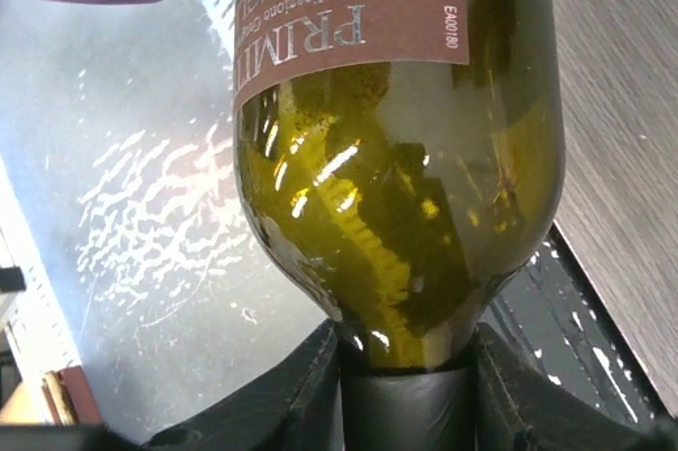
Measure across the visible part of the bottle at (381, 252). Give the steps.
Physical size ≈ 5.4 cm
Edges: (270, 254), (533, 250)
Apparent size = √((533 − 270)² + (254 − 250)²) = 263 px
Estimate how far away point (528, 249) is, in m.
0.115
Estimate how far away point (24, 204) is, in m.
0.576
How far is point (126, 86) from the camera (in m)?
0.464
